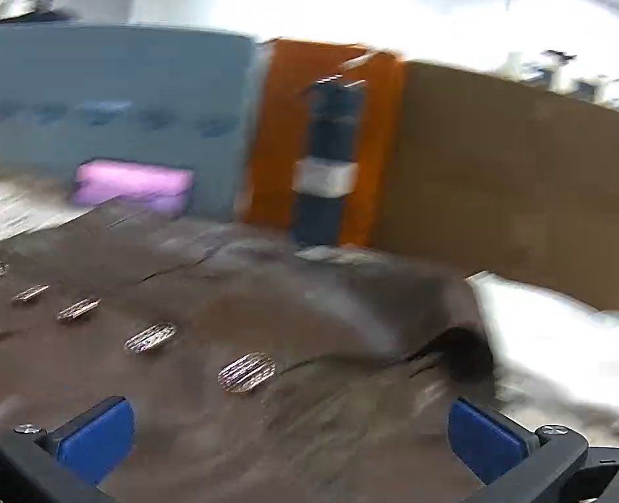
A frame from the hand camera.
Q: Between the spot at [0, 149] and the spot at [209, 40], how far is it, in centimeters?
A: approximately 36.0 cm
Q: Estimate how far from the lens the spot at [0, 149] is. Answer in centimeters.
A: approximately 63.1 cm
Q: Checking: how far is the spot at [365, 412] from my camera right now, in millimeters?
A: approximately 258 mm
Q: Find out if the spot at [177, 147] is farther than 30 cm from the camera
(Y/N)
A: Y
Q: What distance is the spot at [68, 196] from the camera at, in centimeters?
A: approximately 64.5 cm
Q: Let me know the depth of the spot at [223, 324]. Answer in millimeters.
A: approximately 333 mm
